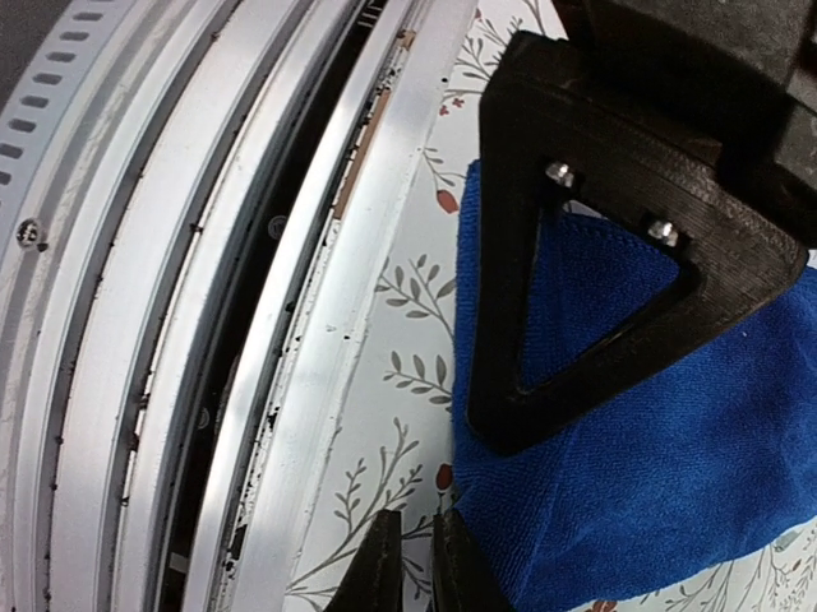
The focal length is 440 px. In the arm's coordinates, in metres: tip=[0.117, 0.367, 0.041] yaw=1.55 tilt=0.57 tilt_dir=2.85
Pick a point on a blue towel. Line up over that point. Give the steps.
Blue towel: pixel (664, 486)
Going straight down, the gripper lands at: (397, 484)
Error right in the image ≈ 0.092 m
Error up in the image ≈ -0.011 m
Image right, in the arm's axes = (cos(yaw), sin(yaw)) = (cos(1.55), sin(1.55)) = (0.021, 1.000)
Image up, in the arm's axes = (-sin(yaw), cos(yaw)) = (-1.000, 0.021)
Move = error right · image right + error up · image up = 0.092 · (0.021, 1.000) + (-0.011) · (-1.000, 0.021) = (0.013, 0.092) m
New position = tip + move = (0.117, 0.367) + (0.013, 0.092) = (0.130, 0.459) m
Length of the move = √(0.013² + 0.092²) = 0.093 m
Already lined up (within 0.02 m)? 0.093 ≥ 0.02, so no
